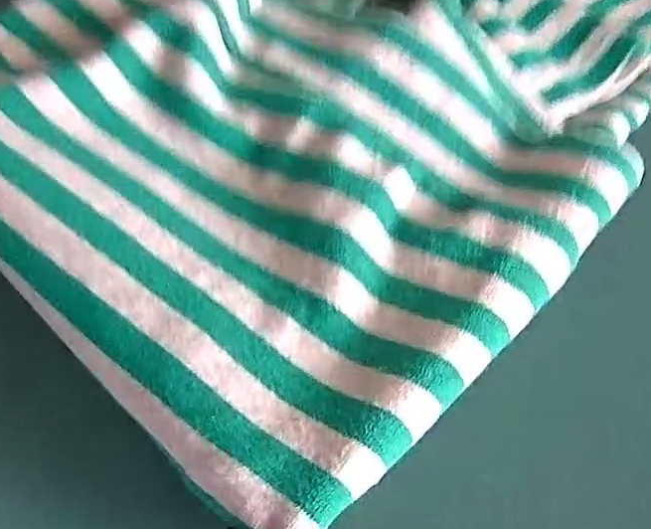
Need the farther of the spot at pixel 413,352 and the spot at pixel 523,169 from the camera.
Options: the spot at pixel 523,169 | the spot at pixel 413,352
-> the spot at pixel 523,169
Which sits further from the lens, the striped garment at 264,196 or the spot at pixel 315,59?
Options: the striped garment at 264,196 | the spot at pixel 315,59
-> the spot at pixel 315,59
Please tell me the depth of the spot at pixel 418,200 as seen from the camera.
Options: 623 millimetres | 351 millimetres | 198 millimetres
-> 198 millimetres
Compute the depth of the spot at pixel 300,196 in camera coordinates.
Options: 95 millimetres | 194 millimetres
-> 194 millimetres
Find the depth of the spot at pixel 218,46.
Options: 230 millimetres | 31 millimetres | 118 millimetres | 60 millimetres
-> 230 millimetres
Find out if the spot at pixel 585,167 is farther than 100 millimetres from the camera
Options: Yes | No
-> Yes
